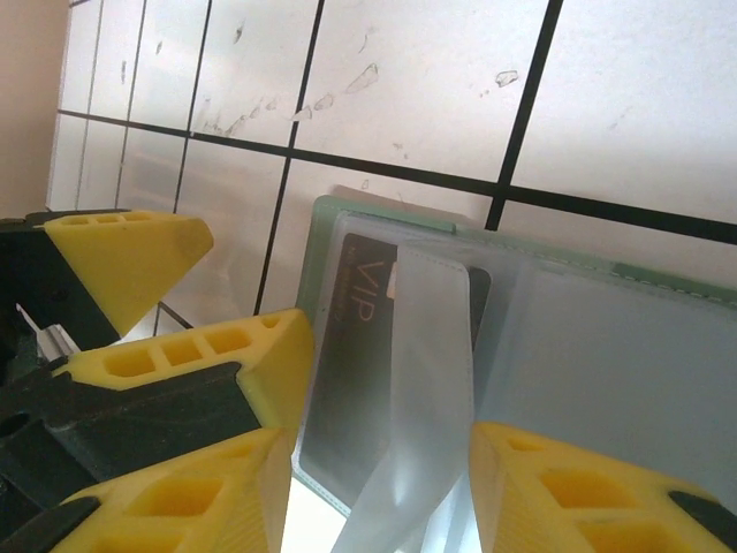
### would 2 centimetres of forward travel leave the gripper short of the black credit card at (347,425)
Yep.

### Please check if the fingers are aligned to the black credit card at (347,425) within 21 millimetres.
Nope.

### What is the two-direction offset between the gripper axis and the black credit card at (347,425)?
0.9 centimetres to the left and 3.7 centimetres down.

